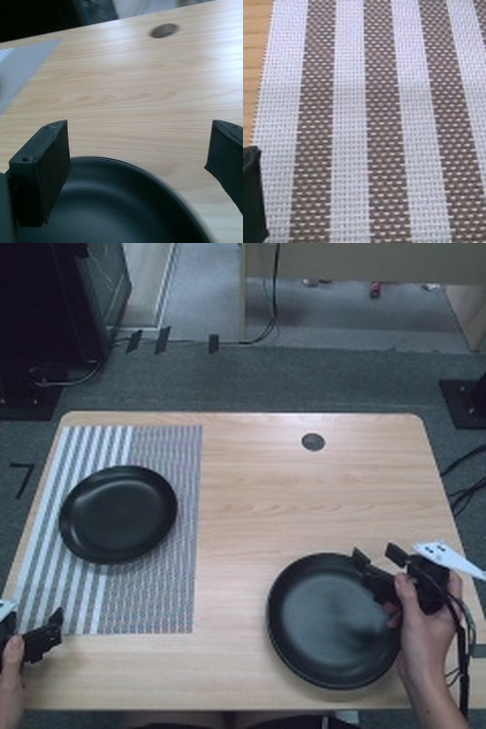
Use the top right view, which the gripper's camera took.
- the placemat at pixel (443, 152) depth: 12.3 cm
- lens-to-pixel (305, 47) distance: 15.2 cm
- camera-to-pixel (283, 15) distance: 16.3 cm
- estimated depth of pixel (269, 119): 13.5 cm
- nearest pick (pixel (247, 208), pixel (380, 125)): Pixel (247, 208)
